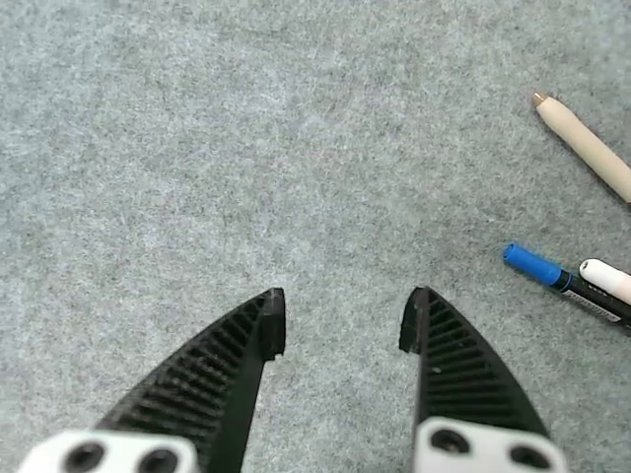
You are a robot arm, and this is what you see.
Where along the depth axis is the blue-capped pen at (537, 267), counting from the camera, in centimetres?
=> The depth is 21.1 centimeters.
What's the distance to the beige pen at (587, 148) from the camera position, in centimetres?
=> It's roughly 20.9 centimeters from the lens.
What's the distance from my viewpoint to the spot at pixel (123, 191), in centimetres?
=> 23.2 centimeters, roughly.
